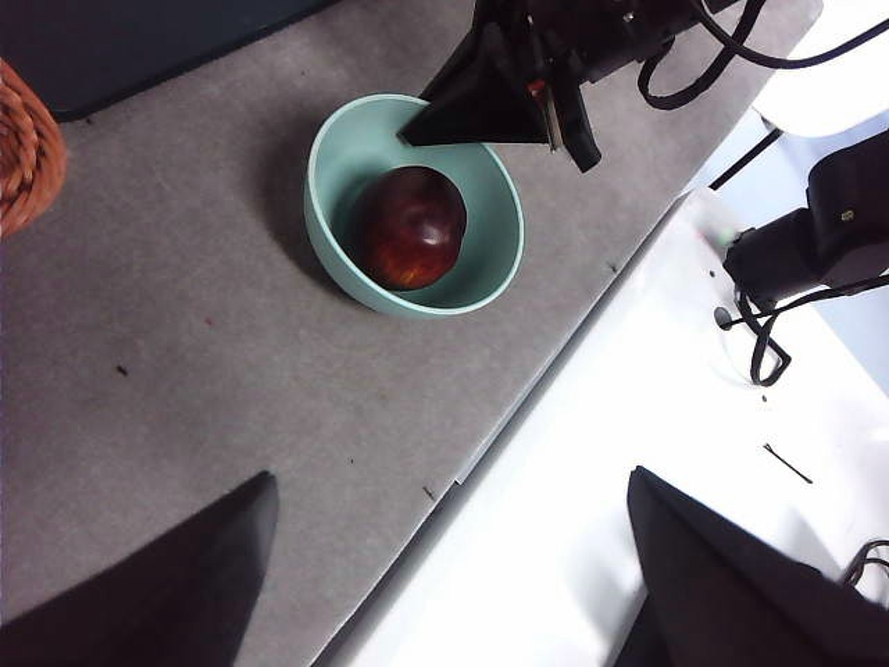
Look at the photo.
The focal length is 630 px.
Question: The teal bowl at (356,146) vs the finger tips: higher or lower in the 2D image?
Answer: Higher

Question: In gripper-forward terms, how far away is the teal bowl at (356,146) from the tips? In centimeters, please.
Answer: About 24.6 cm

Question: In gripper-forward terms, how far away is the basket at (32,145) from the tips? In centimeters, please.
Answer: About 12.9 cm

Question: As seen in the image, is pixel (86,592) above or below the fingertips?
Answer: Below

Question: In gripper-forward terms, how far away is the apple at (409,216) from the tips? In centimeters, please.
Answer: About 20.2 cm

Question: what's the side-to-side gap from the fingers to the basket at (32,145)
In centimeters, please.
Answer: Left 15.1 cm

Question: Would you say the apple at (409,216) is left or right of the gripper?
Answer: Left

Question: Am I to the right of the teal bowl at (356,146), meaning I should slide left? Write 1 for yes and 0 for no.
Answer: 1

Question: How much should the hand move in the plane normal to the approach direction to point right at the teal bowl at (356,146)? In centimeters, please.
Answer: Left 5.4 cm and up 4.7 cm

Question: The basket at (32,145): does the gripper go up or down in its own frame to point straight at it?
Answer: Up

